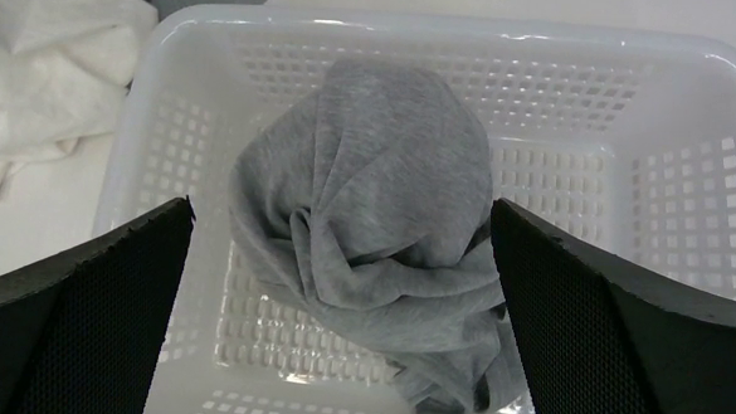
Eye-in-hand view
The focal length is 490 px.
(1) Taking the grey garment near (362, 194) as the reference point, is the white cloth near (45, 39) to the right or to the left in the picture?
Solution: left
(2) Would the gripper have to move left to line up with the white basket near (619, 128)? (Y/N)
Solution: N
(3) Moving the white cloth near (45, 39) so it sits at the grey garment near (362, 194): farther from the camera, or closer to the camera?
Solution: closer
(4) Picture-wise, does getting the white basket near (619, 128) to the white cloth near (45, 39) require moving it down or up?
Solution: up
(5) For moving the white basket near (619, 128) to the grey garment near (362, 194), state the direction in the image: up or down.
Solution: down
